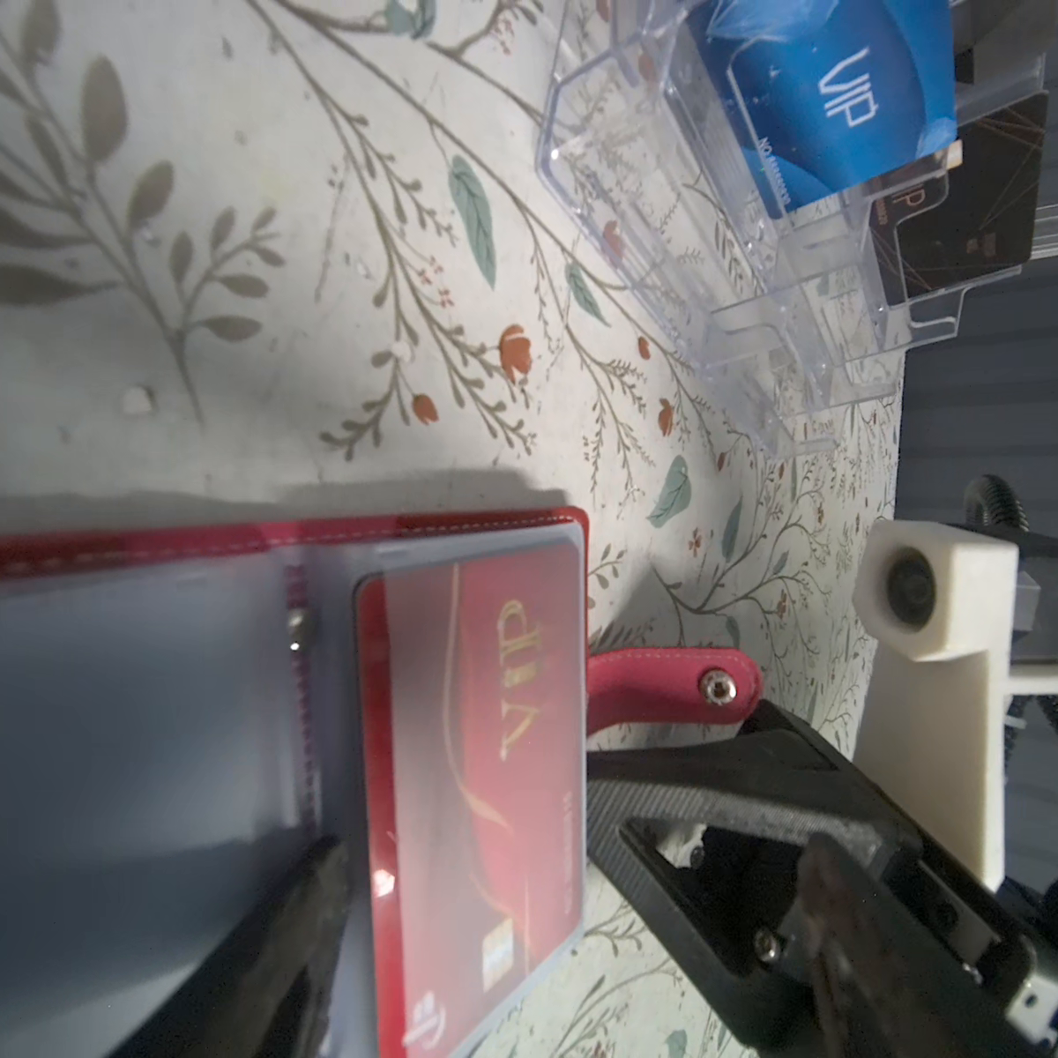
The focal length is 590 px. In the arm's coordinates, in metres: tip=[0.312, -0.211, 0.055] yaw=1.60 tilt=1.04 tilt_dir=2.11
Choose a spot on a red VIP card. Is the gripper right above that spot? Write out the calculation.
Red VIP card: pixel (474, 648)
Spot straight below the gripper: (473, 825)
Offset right in the picture ≈ 0.002 m
Offset up in the picture ≈ 0.030 m
Picture right, in the arm's axes = (cos(yaw), sin(yaw)) = (cos(1.60), sin(1.60)) = (-0.029, 1.000)
Picture up, in the arm's axes = (-sin(yaw), cos(yaw)) = (-1.000, -0.029)
Move = offset right × picture right + offset up × picture up = 0.002 × (-0.029, 1.000) + 0.030 × (-1.000, -0.029) = (-0.030, 0.001) m
New position = tip + move = (0.312, -0.211) + (-0.030, 0.001) = (0.282, -0.210) m
Distance to move = √((-0.030)² + 0.001²) = 0.030 m
Lined up (within 0.02 m)? 0.030 ≥ 0.02, so no
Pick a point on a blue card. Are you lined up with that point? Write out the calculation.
Blue card: pixel (832, 75)
Spot straight below the gripper: (473, 825)
Offset right in the picture ≈ 0.093 m
Offset up in the picture ≈ 0.158 m
Picture right, in the arm's axes = (cos(yaw), sin(yaw)) = (cos(1.60), sin(1.60)) = (-0.029, 1.000)
Picture up, in the arm's axes = (-sin(yaw), cos(yaw)) = (-1.000, -0.029)
Move = offset right × picture right + offset up × picture up = 0.093 × (-0.029, 1.000) + 0.158 × (-1.000, -0.029) = (-0.161, 0.088) m
New position = tip + move = (0.312, -0.211) + (-0.161, 0.088) = (0.151, -0.123) m
Distance to move = √((-0.161)² + 0.088²) = 0.183 m
Lined up (within 0.02 m)? 0.183 ≥ 0.02, so no
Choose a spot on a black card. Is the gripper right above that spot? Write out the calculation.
Black card: pixel (968, 240)
Spot straight below the gripper: (473, 825)
Offset right in the picture ≈ 0.204 m
Offset up in the picture ≈ 0.149 m
Picture right, in the arm's axes = (cos(yaw), sin(yaw)) = (cos(1.60), sin(1.60)) = (-0.029, 1.000)
Picture up, in the arm's axes = (-sin(yaw), cos(yaw)) = (-1.000, -0.029)
Move = offset right × picture right + offset up × picture up = 0.204 × (-0.029, 1.000) + 0.149 × (-1.000, -0.029) = (-0.155, 0.200) m
New position = tip + move = (0.312, -0.211) + (-0.155, 0.200) = (0.157, -0.011) m
Distance to move = √((-0.155)² + 0.200²) = 0.253 m
Lined up (within 0.02 m)? 0.253 ≥ 0.02, so no
